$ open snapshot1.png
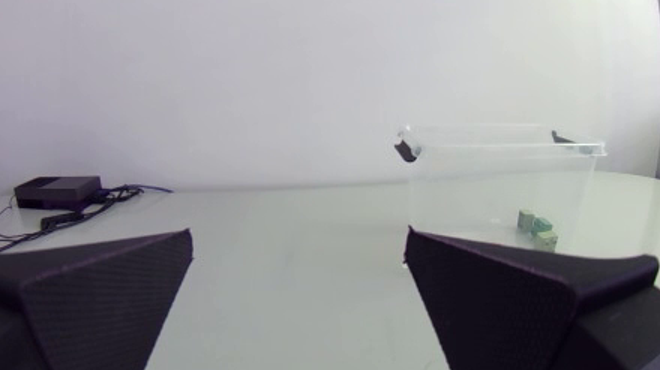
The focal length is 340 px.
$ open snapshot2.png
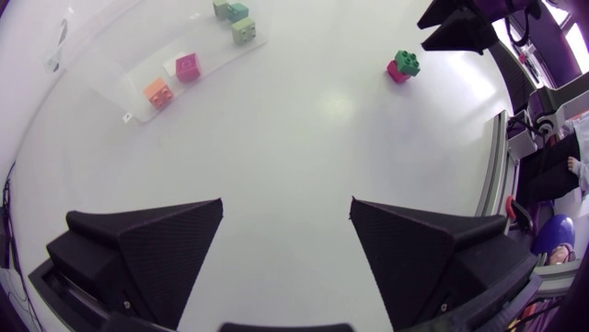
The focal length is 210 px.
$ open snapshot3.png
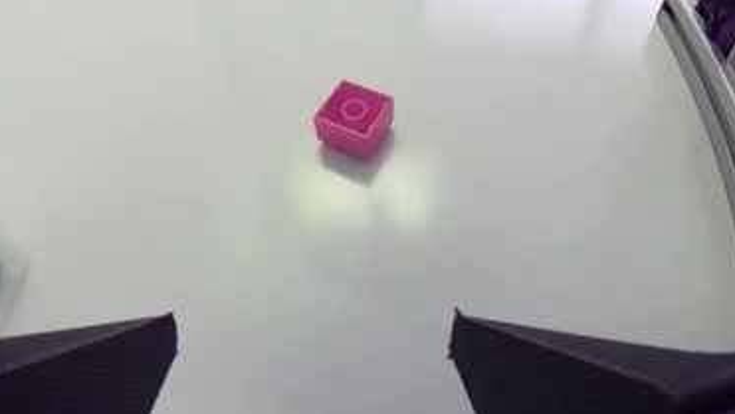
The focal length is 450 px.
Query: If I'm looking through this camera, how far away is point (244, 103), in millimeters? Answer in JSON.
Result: {"value_mm": 266}
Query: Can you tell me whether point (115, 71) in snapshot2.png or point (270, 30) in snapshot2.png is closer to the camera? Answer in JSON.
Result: {"value": "point (115, 71) in snapshot2.png"}
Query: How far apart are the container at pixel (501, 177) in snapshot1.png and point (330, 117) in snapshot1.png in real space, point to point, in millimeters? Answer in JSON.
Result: {"value_mm": 483}
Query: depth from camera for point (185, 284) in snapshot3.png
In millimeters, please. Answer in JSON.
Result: {"value_mm": 209}
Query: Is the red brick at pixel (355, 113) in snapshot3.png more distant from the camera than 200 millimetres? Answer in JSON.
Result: {"value": true}
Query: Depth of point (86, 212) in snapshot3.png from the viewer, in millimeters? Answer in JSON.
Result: {"value_mm": 231}
